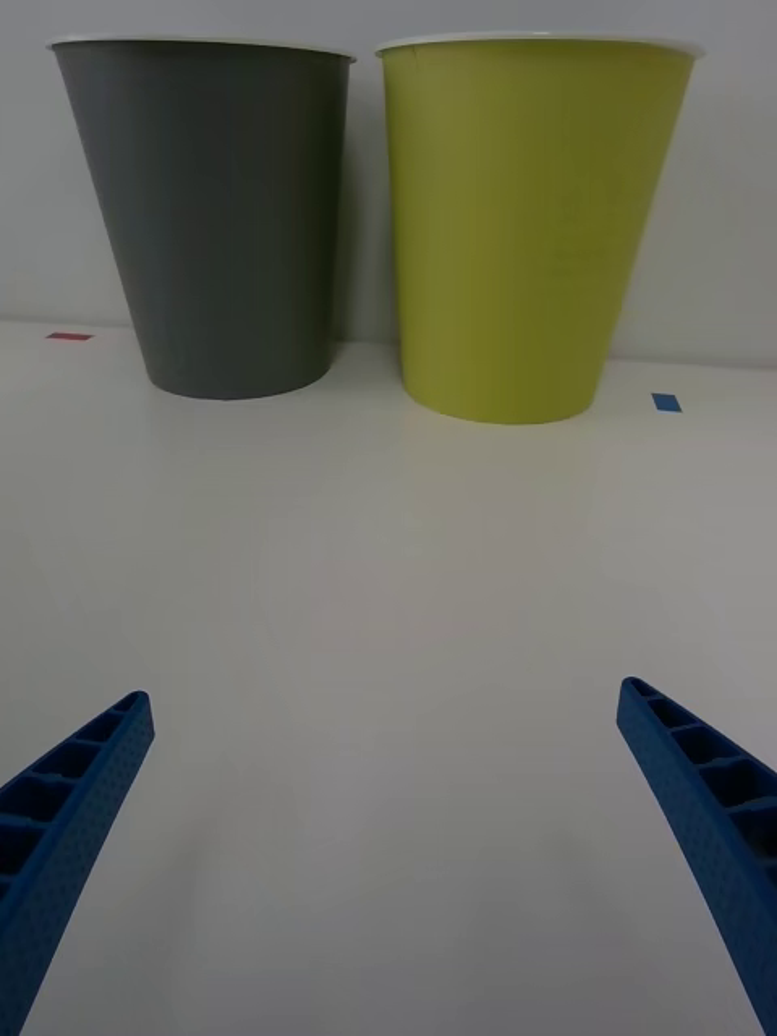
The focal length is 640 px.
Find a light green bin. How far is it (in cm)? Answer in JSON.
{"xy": [528, 229], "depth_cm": 39.1}
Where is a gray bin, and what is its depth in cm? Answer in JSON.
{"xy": [219, 212], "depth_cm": 41.8}
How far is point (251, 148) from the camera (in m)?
0.399
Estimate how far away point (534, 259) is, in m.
0.402
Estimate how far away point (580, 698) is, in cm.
25.2
